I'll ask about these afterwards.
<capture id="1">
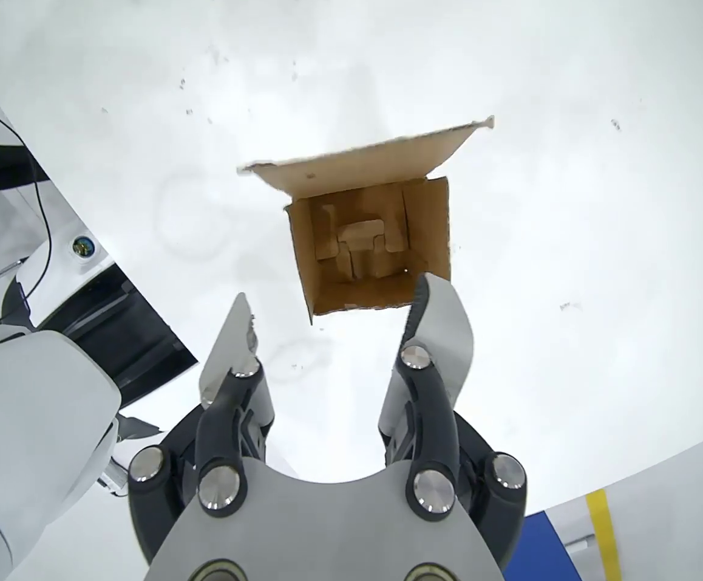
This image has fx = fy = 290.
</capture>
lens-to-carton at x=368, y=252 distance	9.6 inches.
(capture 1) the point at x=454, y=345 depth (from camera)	3.7 inches.
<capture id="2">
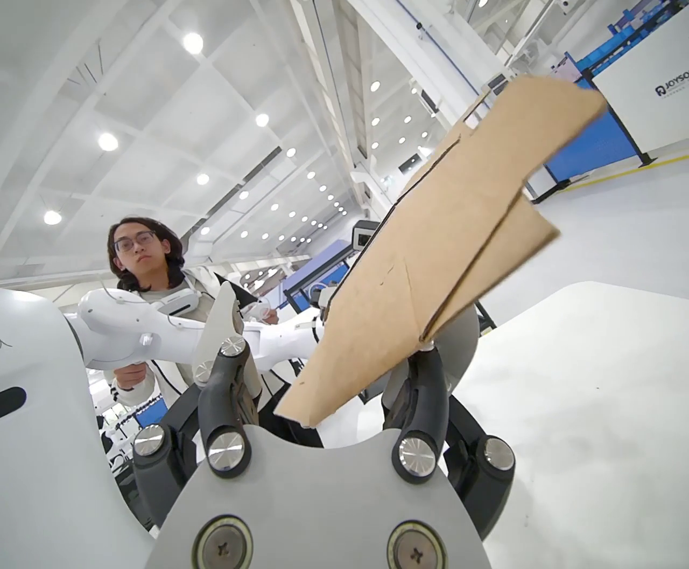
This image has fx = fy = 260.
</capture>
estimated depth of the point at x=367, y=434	22.2 inches.
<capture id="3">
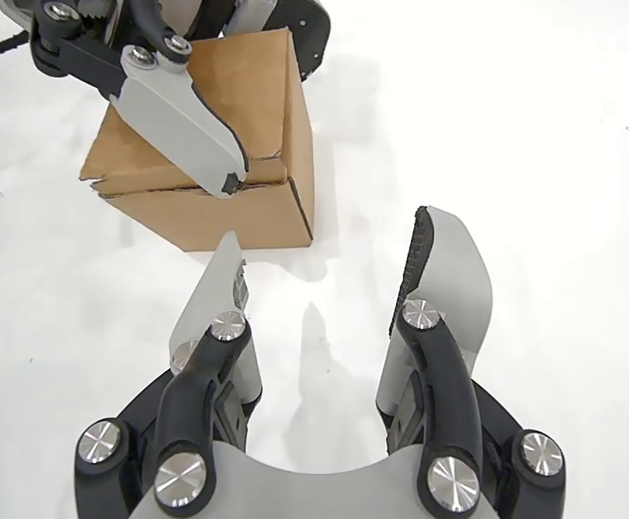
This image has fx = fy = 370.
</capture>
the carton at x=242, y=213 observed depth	7.0 inches.
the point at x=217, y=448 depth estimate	2.7 inches.
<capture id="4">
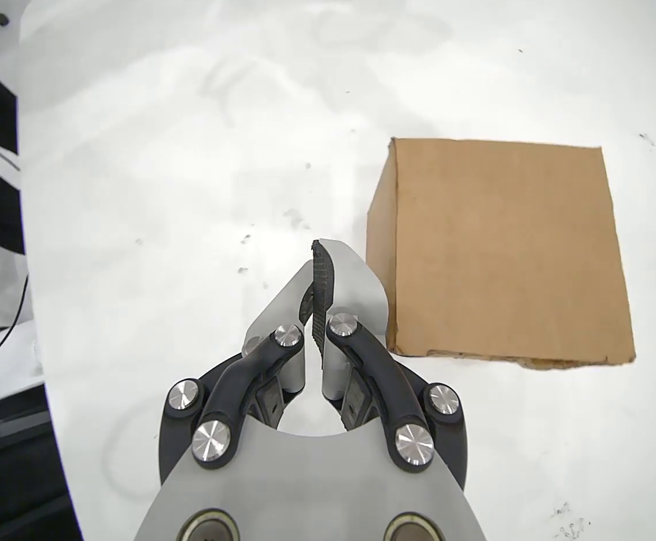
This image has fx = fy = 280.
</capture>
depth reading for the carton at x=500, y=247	3.7 inches.
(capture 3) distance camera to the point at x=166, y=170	5.6 inches.
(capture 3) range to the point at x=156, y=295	8.9 inches.
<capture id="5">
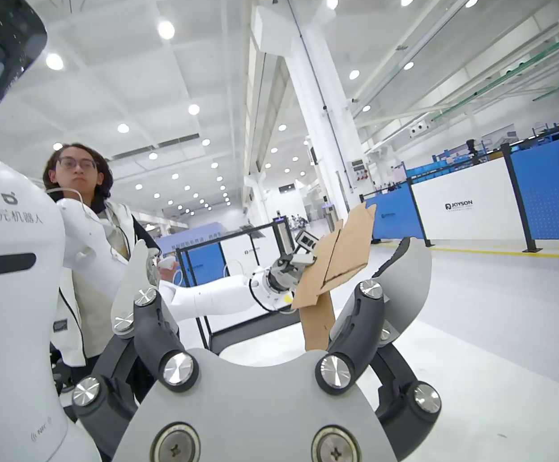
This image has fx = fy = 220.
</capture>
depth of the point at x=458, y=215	117.0 inches.
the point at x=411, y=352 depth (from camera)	19.6 inches.
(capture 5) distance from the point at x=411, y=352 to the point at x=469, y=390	5.5 inches.
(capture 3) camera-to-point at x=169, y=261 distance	9.1 inches.
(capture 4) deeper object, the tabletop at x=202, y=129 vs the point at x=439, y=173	The tabletop at x=202, y=129.
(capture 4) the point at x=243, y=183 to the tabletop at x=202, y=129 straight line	2.2 inches.
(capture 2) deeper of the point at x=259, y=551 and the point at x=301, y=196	The point at x=301, y=196.
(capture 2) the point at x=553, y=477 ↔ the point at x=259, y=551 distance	14.7 inches.
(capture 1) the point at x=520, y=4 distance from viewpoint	8.1 inches.
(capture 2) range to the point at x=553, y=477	10.2 inches.
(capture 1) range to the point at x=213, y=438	2.7 inches.
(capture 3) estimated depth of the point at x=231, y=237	4.9 inches.
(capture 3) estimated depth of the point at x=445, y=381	2.9 inches.
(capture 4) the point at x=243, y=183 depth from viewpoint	7.5 inches.
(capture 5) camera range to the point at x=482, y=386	14.0 inches.
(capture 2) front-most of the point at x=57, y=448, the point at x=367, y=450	The point at x=367, y=450.
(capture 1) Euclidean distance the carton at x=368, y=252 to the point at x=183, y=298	7.5 inches.
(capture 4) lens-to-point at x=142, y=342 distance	6.9 inches.
